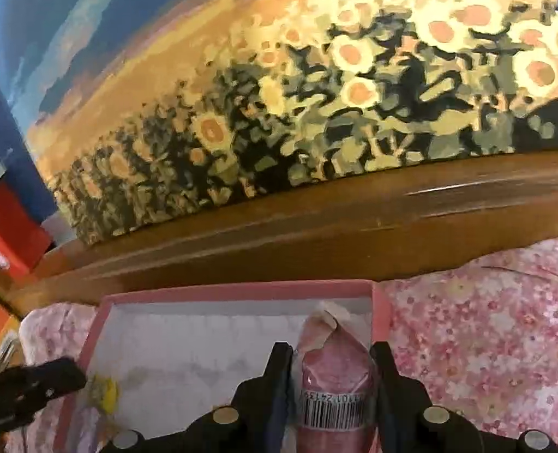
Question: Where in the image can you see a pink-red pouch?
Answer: [333, 390]

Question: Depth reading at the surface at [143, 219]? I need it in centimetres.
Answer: 30.1 centimeters

